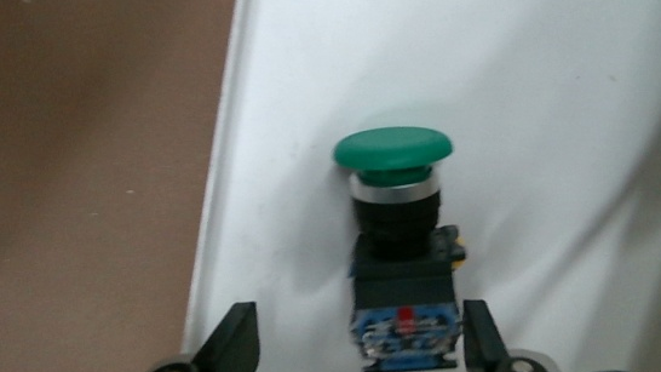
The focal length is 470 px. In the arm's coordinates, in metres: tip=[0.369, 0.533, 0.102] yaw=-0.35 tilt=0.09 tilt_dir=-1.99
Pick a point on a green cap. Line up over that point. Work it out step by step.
Green cap: at (389, 156)
Where the gripper would land: (360, 310)
Gap right in the picture ≈ 0.011 m
Gap up in the picture ≈ 0.054 m
Picture right, in the arm's axes = (cos(yaw), sin(yaw)) = (cos(-0.35), sin(-0.35)) = (0.939, -0.343)
Picture up, in the arm's axes = (-sin(yaw), cos(yaw)) = (0.343, 0.939)
Move = gap right * picture right + gap up * picture up = 0.011 * (0.939, -0.343) + 0.054 * (0.343, 0.939) = (0.029, 0.047) m
New position = tip + move = (0.369, 0.533) + (0.029, 0.047) = (0.398, 0.580) m
Length of the move = sqrt(0.029^2 + 0.047^2) = 0.055 m
Lined up before the move (within 0.02 m)? 0.055 >= 0.02, so no
